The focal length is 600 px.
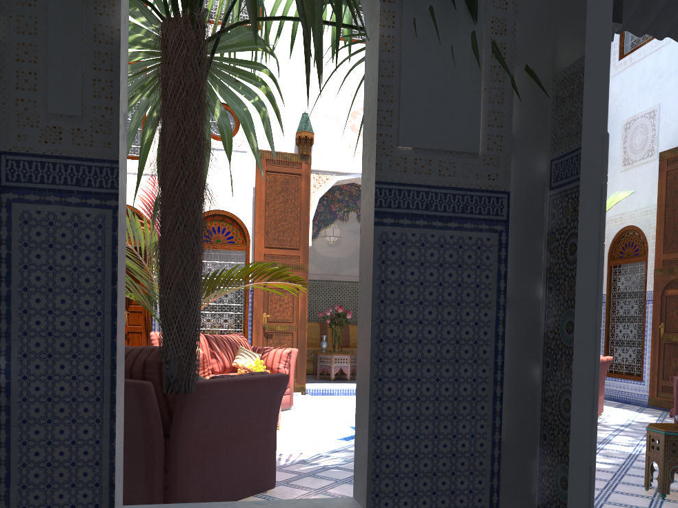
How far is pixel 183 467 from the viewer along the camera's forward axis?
2.18 m

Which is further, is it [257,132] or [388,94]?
[257,132]

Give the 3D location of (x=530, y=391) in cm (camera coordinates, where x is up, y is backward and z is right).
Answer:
(-43, -187, 61)

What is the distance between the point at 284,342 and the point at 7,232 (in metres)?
4.76

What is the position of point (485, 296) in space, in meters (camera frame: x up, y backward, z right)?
(-0.13, -1.86, 0.45)

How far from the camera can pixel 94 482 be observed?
1558mm

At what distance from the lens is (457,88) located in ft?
6.23

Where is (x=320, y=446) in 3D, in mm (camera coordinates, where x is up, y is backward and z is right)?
(-1205, -3662, -117)

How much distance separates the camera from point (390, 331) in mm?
1781

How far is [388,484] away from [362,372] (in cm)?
37

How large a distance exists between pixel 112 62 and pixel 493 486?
1.63m

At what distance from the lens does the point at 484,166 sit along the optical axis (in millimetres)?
1901

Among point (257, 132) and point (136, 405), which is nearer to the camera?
point (136, 405)

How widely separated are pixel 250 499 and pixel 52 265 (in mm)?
1398

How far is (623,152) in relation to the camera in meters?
6.83

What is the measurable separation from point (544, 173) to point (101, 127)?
1.31m

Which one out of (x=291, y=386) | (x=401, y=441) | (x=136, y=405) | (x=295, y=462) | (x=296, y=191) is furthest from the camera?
(x=296, y=191)

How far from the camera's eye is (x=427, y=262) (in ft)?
6.00

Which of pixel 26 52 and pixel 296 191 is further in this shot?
pixel 296 191

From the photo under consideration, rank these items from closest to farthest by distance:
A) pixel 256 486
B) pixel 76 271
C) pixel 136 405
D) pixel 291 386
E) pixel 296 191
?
pixel 76 271 < pixel 136 405 < pixel 256 486 < pixel 291 386 < pixel 296 191

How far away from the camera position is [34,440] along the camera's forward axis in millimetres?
1540

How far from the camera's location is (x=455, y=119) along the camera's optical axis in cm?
189

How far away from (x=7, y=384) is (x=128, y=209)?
3.24 meters
